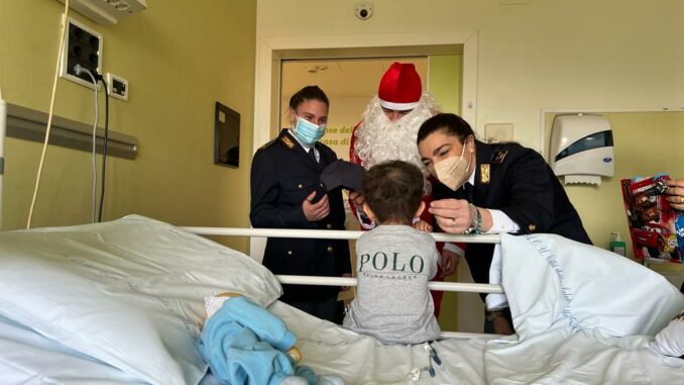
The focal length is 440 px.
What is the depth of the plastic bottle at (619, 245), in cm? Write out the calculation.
Opposite edges: (618, 232), (618, 254)
Actual size ≈ 12.5 cm
Size in the image = 254 - 232 = 22 px
Depth = focal length × actual size / size in the image = 440 × 12.5 / 22 = 250.0 cm
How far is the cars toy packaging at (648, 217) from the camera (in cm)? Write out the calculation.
Opposite edges: (660, 173), (672, 261)
Actual size ≈ 26.7 cm
Size in the image = √((672 - 660)² + (261 - 173)²) = 89 px
Depth = focal length × actual size / size in the image = 440 × 26.7 / 89 = 132.0 cm
